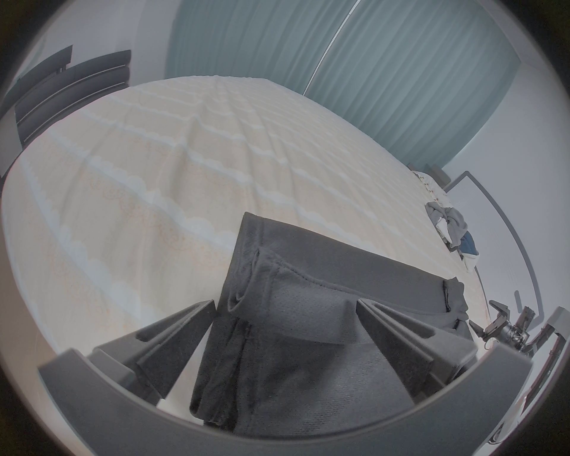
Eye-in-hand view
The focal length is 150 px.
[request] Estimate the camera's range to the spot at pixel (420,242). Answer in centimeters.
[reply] 29.3
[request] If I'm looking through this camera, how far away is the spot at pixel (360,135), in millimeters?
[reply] 766
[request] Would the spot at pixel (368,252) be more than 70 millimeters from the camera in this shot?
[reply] Yes.
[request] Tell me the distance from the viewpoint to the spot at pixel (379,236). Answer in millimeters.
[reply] 219
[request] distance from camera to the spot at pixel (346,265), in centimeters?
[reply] 14.0
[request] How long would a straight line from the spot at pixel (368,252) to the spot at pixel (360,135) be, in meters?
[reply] 0.905
